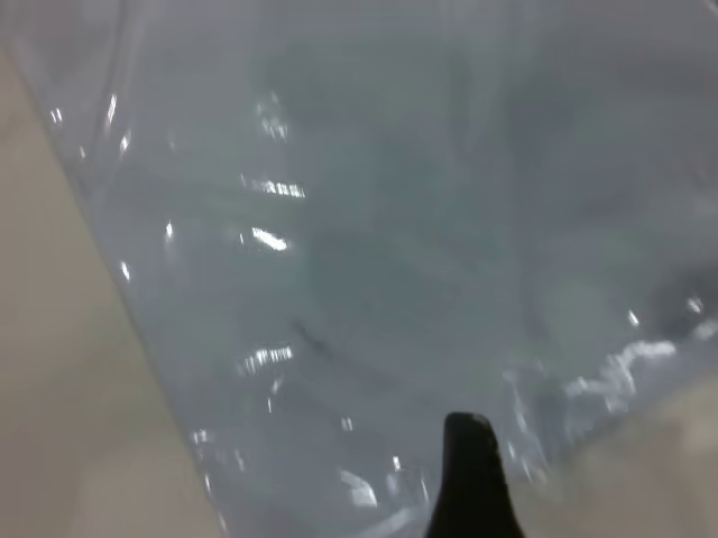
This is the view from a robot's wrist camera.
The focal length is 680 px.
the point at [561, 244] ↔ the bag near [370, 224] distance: 2.4 inches.
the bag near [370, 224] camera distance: 8.8 inches.
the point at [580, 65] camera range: 7.9 inches.
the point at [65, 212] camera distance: 11.0 inches.
